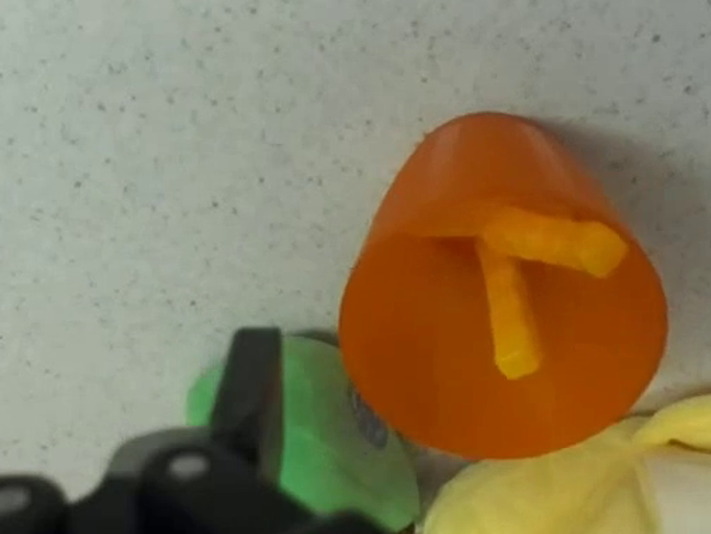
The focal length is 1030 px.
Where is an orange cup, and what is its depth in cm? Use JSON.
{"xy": [490, 165], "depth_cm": 25.8}
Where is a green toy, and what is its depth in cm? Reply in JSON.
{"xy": [345, 464], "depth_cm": 31.2}
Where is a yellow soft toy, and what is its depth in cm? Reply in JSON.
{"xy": [639, 513], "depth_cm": 31.7}
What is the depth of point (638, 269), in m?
0.24
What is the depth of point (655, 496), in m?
0.32
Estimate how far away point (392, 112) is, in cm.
30.7
